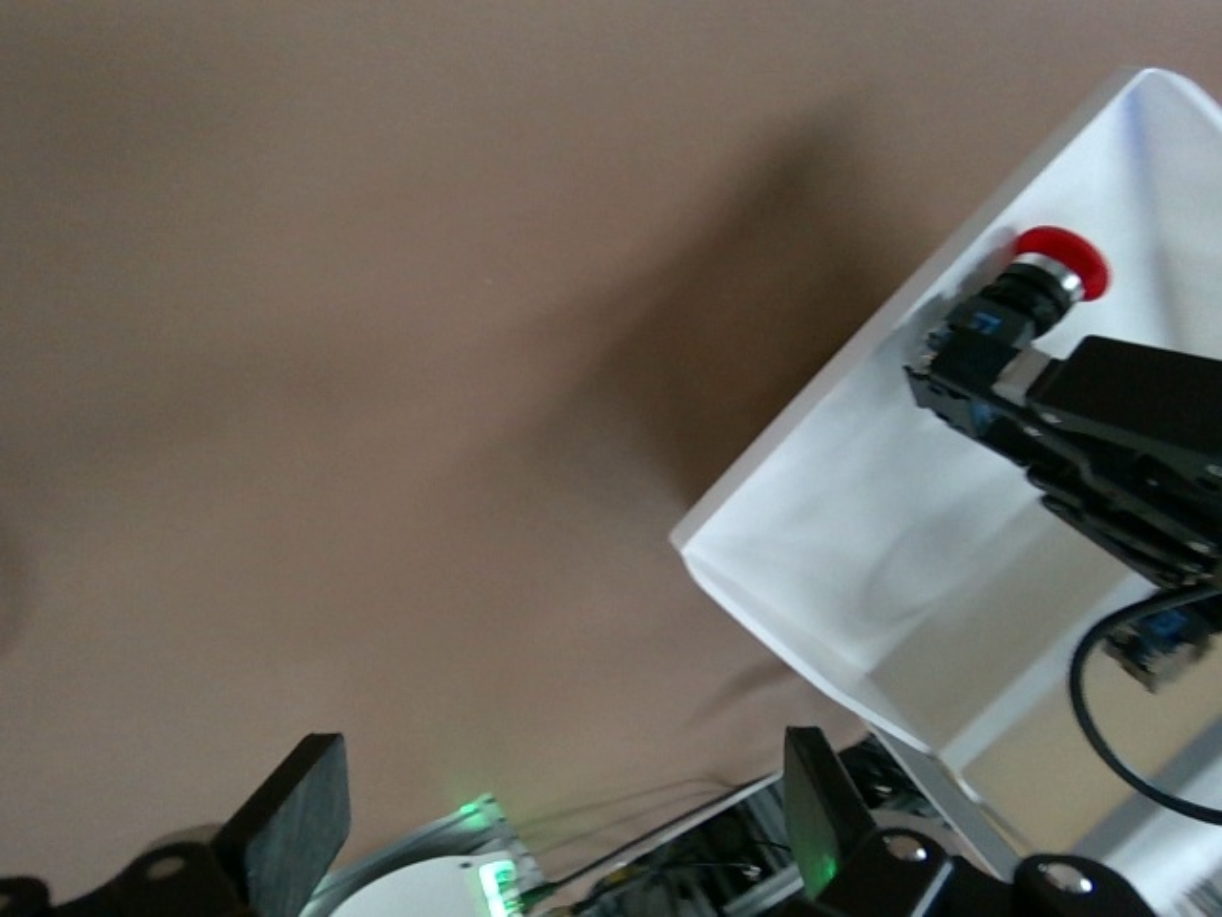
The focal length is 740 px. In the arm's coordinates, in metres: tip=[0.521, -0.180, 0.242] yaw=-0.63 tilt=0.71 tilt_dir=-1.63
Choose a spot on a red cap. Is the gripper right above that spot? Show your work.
Red cap: pixel (1054, 243)
Spot straight below the gripper: (364, 302)
Error right in the image ~ 0.258 m
Error up in the image ~ 0.033 m
Image right, in the arm's axes = (cos(yaw), sin(yaw)) = (cos(-0.63), sin(-0.63)) = (0.808, -0.589)
Image up, in the arm's axes = (-sin(yaw), cos(yaw)) = (0.589, 0.808)
Move = error right * image right + error up * image up = 0.258 * (0.808, -0.589) + 0.033 * (0.589, 0.808) = (0.228, -0.125) m
Goal = tip + move = (0.521, -0.180) + (0.228, -0.125) = (0.749, -0.305) m
Length of the move = sqrt(0.228**2 + (-0.125)**2) = 0.260 m
Lined up (within 0.02 m)? 0.260 >= 0.02, so no
